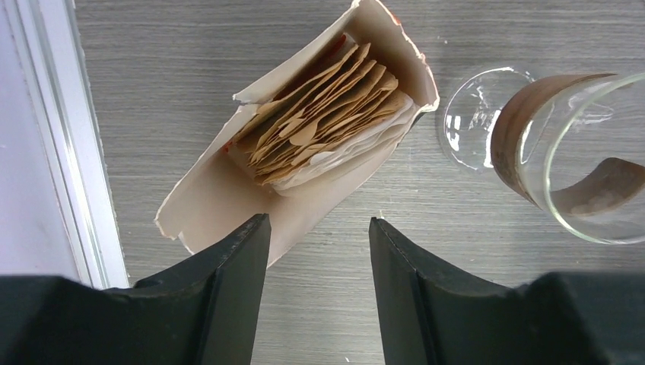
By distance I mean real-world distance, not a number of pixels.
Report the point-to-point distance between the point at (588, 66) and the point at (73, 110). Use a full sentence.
The distance separating the point at (588, 66) and the point at (73, 110) is roughly 415 mm.

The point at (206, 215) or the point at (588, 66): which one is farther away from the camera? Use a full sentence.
Of the point at (206, 215) and the point at (588, 66), the one sitting further away is the point at (588, 66).

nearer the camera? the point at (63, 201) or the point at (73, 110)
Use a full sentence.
Between the point at (63, 201) and the point at (73, 110), the one more in the foreground is the point at (73, 110).

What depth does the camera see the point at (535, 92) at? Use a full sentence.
The scene depth at the point at (535, 92) is 162 mm.

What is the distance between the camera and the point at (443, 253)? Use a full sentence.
In this image, the depth of the point at (443, 253) is roughly 296 mm.

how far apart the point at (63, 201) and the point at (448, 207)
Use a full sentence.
The Euclidean distance from the point at (63, 201) to the point at (448, 207) measures 376 mm.

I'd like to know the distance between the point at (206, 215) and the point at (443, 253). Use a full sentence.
The distance of the point at (206, 215) from the point at (443, 253) is about 219 mm.

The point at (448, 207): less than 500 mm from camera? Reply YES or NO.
YES

